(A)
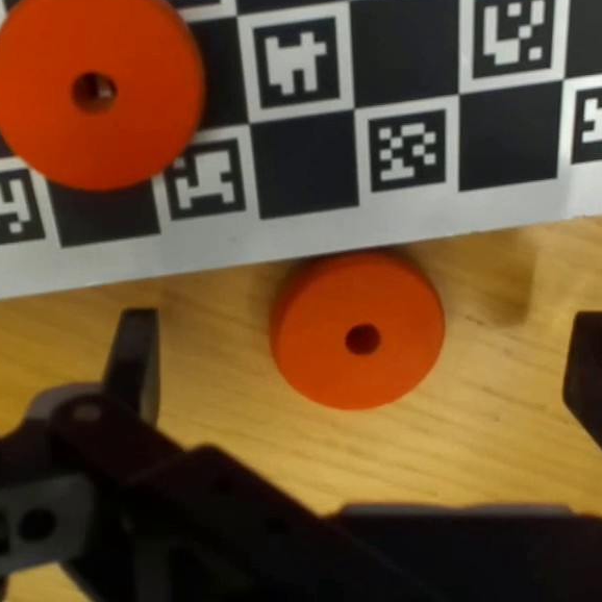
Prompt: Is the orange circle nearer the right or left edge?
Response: left

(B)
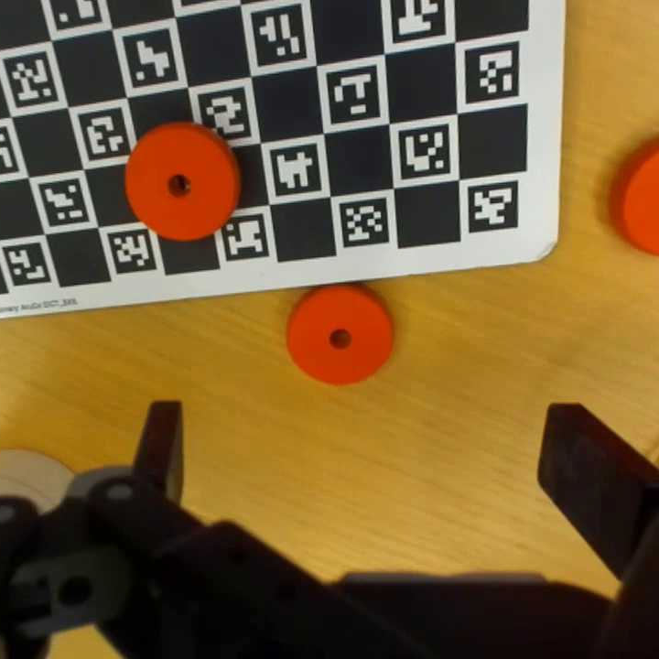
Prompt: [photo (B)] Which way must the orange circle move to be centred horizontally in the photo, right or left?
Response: right

